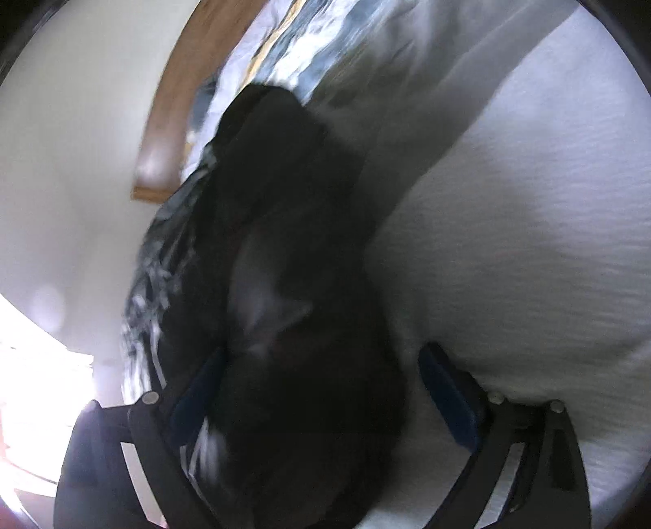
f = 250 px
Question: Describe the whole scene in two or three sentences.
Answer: A bulky, shiny item lies on a pale, ribbed fabric surface that looks like a bed, with the two gripper fingers reaching in from the bottom of the view. Some patterned fabric and a curved wooden edge are visible near the top. Bright light comes in from the lower left, beside a pale wall.

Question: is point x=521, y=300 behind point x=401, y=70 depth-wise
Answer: no

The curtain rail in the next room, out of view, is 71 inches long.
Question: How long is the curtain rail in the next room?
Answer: 71 inches

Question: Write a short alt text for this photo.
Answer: A gripper's two fingers reach towards a dark, glossy bundle on a light bedcover.

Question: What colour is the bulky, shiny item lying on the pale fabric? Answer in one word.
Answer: Black

